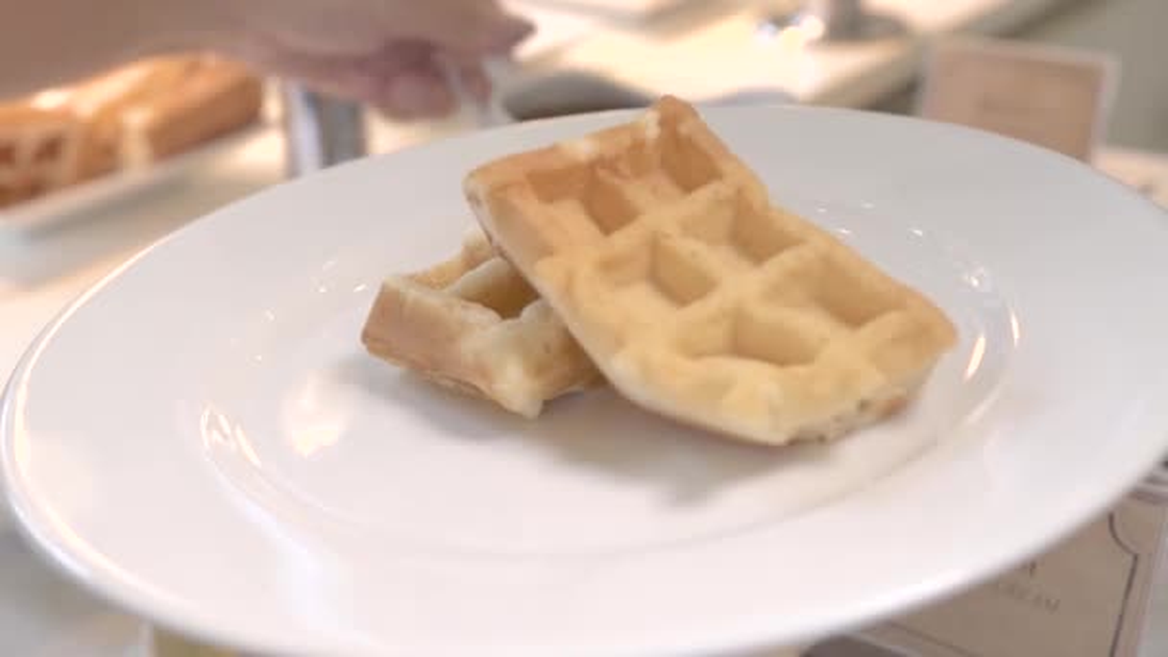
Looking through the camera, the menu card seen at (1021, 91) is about nine hundred five millimetres away.
